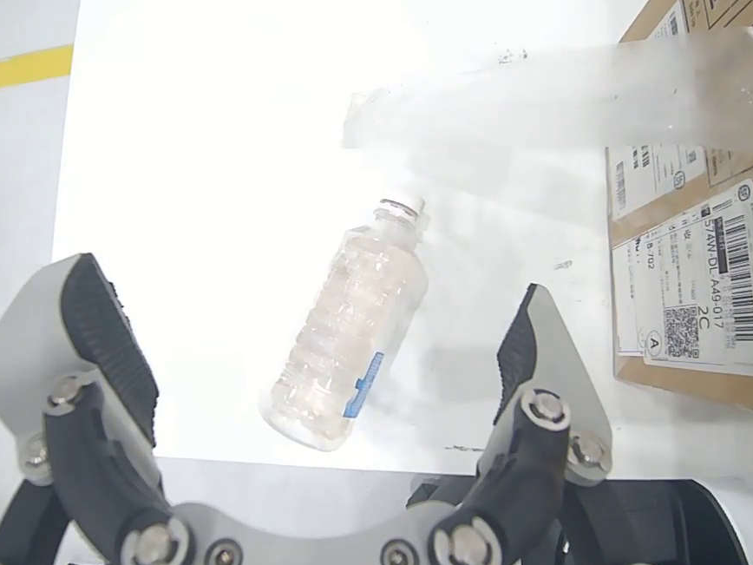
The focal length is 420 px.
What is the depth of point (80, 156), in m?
0.388
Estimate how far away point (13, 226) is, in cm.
110.5
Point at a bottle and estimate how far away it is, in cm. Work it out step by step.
Location: (356, 325)
Edge pixels: (300, 442), (415, 198)
Apparent size = √((415 - 300)² + (442 - 198)²) = 270 px
Real size ≈ 17.1 cm
Depth = focal length · real size / apparent size = 420 · 17.1 / 270 = 26.6 cm
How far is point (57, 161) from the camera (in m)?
1.107
